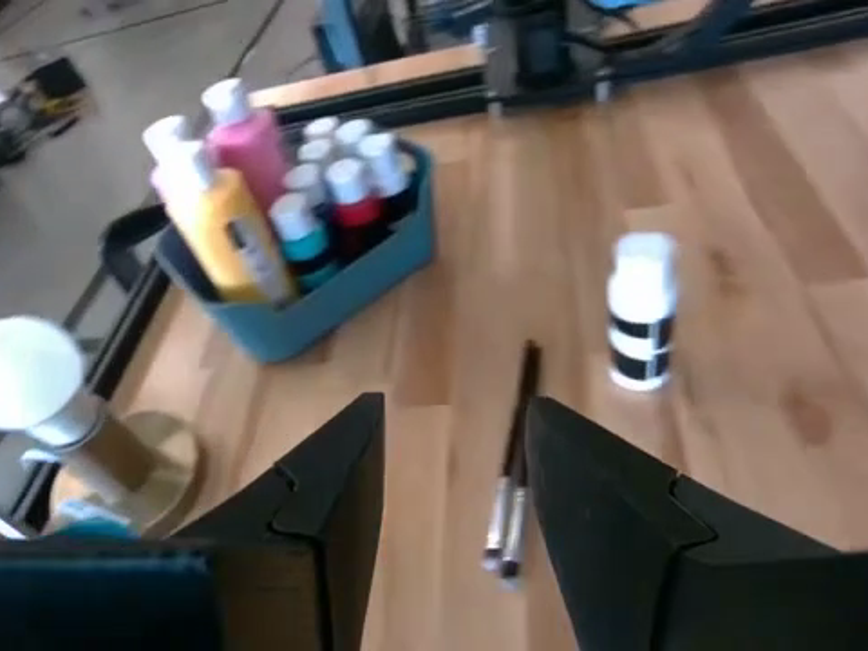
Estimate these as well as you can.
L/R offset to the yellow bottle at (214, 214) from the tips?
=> left 0.128 m
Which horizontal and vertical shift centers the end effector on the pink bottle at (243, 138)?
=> left 0.122 m; up 0.042 m
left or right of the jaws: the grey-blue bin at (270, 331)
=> left
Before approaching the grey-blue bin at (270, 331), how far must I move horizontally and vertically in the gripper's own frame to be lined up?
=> left 0.105 m; down 0.085 m
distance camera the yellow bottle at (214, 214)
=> 0.357 m
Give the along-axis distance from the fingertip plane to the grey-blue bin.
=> 0.286 m
